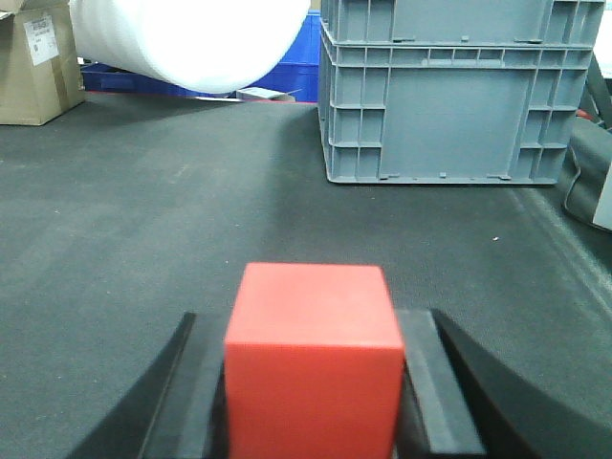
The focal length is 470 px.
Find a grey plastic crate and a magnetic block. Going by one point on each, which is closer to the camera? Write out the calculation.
Grey plastic crate: at (449, 91), depth ≈ 76.1 cm
Magnetic block: at (313, 363), depth ≈ 8.8 cm
Comparison: 8.8 < 76.1
Closer: magnetic block
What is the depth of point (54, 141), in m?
1.011
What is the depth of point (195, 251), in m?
0.622
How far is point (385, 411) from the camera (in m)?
0.097
